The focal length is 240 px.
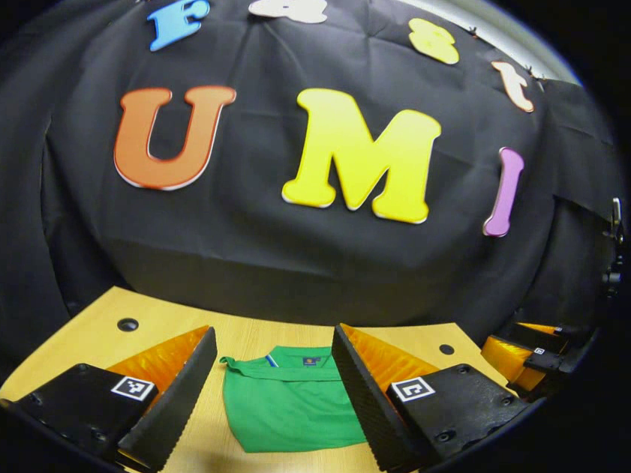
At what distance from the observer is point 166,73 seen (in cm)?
36.3

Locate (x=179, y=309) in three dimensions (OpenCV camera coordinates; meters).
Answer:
(-0.347, 0.221, 0.526)

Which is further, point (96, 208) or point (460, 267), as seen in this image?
point (460, 267)

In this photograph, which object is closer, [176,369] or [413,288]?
[176,369]

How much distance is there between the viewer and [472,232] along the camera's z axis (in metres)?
0.58

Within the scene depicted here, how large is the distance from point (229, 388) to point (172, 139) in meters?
0.59

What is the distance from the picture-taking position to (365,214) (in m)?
0.52

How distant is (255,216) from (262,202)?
1.38 inches

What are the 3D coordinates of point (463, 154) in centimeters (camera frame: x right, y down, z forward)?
(41.1, -24.3, 52.6)

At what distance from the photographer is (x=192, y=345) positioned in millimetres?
109

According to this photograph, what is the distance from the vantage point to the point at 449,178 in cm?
53.7

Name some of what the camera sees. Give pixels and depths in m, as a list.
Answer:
- wooden table [245, 335]: 0.505 m
- green polo shirt [291, 405]: 0.313 m

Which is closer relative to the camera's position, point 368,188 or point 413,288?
point 368,188

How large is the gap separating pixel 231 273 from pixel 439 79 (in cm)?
80.5

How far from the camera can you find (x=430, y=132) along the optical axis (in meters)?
0.50

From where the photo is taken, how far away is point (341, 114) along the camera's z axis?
0.46 m

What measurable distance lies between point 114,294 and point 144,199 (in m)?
0.33

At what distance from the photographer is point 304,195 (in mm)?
490
